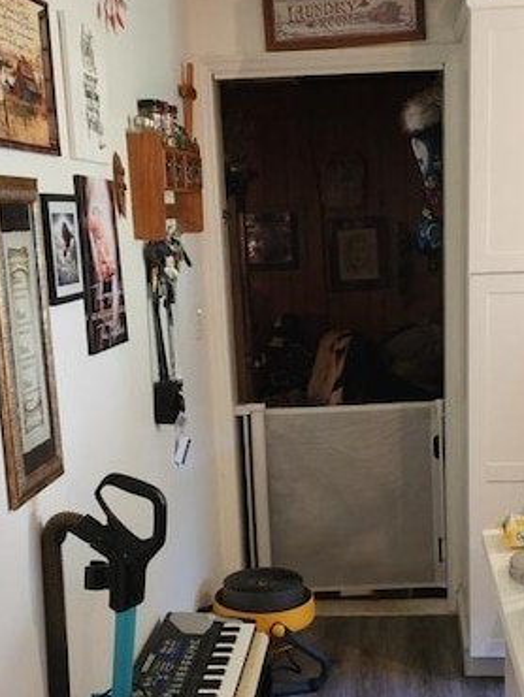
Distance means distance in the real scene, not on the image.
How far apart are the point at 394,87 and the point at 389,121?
0.17 m

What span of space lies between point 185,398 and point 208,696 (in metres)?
1.25

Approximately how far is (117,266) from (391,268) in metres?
2.95

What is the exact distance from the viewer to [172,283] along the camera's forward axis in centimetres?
317

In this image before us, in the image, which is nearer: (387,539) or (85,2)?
(85,2)

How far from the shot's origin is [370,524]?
159 inches

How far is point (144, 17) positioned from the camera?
3063mm

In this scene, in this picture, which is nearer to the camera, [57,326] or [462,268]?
[57,326]

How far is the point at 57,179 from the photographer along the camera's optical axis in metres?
2.20

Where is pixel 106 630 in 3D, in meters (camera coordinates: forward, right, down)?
(2.36, -0.38, 0.70)

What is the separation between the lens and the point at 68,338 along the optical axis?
220 centimetres

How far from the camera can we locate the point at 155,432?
294 centimetres

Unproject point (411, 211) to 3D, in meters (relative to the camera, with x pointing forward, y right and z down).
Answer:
(5.29, 0.81, -0.72)

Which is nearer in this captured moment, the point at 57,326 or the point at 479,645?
the point at 57,326

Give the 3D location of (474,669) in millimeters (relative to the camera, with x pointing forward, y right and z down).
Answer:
(3392, 770, 1167)

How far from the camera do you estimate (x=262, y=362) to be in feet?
16.7

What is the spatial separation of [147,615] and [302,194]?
316 cm

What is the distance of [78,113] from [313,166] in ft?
10.3

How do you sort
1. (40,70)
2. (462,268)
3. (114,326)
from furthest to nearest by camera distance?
(462,268) → (114,326) → (40,70)

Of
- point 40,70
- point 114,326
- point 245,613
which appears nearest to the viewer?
point 40,70

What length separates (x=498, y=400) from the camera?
3274 millimetres

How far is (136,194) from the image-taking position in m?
2.82

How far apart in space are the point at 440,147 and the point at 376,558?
1687 mm
